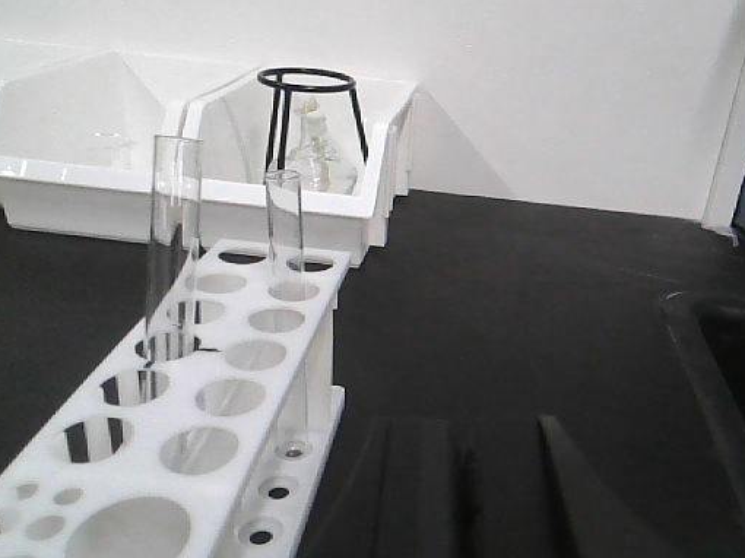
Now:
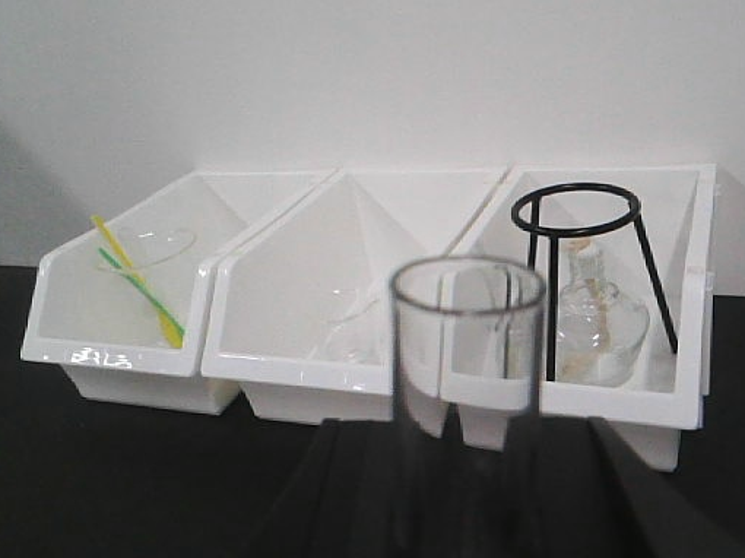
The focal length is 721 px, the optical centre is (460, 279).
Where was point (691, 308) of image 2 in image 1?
[378, 139]
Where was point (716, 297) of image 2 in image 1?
[410, 185]
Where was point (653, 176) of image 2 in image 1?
[372, 85]
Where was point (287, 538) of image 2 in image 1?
on the gripper
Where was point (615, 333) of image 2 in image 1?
[335, 181]
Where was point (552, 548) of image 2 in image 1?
on the gripper
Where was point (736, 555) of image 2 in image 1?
on the gripper
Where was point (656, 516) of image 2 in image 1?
on the gripper
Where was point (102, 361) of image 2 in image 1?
out of view
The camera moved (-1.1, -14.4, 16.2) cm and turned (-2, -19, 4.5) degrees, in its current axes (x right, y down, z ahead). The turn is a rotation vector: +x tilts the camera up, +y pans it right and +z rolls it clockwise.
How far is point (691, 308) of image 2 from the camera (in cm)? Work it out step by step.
In image 1: (378, 139)
Lens distortion: small
Without the rotation = (378, 139) rotated by (2, 19, -4.5) degrees = (608, 108)
Shift in y = 108 - 308 = -200 px
Pixels from centre = 108 - 279 = -171 px
Depth = (focal length * move down - pixels from centre * move ahead) / shift = (721 * (-14.4) - (-171) * 16.2) / (-200) = (-10382.4 - (-2770.2)) / (-200) = -7612.2 / (-200) = 38.1 cm
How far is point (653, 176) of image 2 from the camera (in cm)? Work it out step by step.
In image 1: (372, 85)
Lens distortion: small
Without the rotation = (372, 85) rotated by (2, 19, -4.5) degrees = (597, 53)
Shift in y = 53 - 176 = -123 px
Pixels from centre = 53 - 279 = -226 px
Depth = (focal length * move down - pixels from centre * move ahead) / shift = (721 * (-14.4) - (-226) * 16.2) / (-123) = (-10382.4 - (-3661.2)) / (-123) = -6721.2 / (-123) = 54.6 cm
